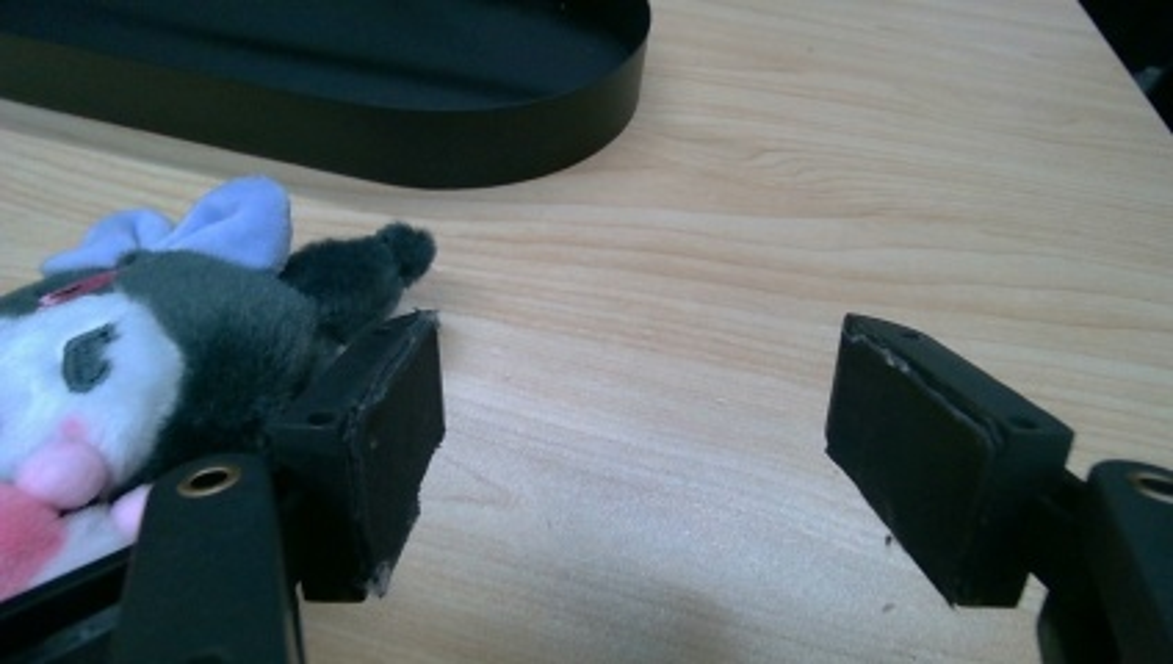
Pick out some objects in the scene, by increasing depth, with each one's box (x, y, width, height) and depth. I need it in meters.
plush toy: [0, 177, 434, 423]; 0.096 m
black tray: [0, 0, 650, 188]; 0.238 m

